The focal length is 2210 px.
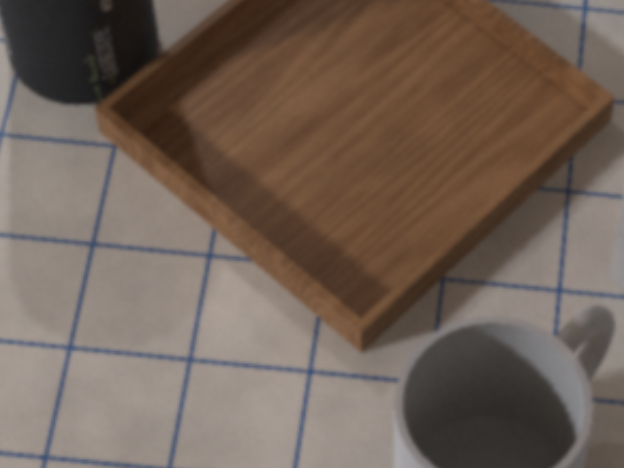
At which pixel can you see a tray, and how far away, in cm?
(355, 120), 96.8 cm

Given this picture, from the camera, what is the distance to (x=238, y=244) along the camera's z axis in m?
0.94

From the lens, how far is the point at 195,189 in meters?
0.93

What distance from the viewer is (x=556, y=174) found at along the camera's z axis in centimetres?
95.4

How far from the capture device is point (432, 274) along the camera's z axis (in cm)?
91.8

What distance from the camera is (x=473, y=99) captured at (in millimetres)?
972

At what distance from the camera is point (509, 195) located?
0.93m
